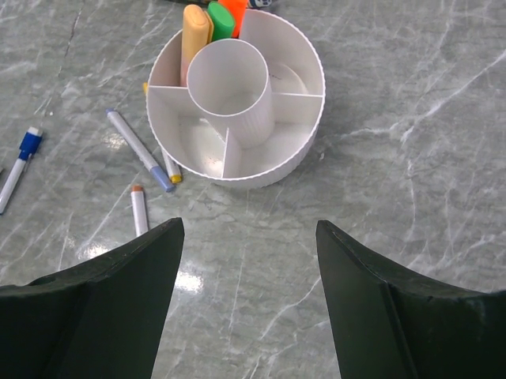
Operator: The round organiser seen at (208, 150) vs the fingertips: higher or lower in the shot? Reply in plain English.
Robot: In the shot, the round organiser seen at (208, 150) appears higher than the fingertips.
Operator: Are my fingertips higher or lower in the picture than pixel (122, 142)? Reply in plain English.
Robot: The fingertips are lower in the picture.
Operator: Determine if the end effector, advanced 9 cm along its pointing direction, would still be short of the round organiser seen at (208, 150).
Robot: yep
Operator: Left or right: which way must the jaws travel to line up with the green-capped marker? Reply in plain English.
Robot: Easy: left.
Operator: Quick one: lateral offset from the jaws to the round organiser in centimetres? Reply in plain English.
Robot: It comes to 4.6 cm left.
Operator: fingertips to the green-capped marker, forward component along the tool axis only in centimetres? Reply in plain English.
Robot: About 16.2 cm along the axis.
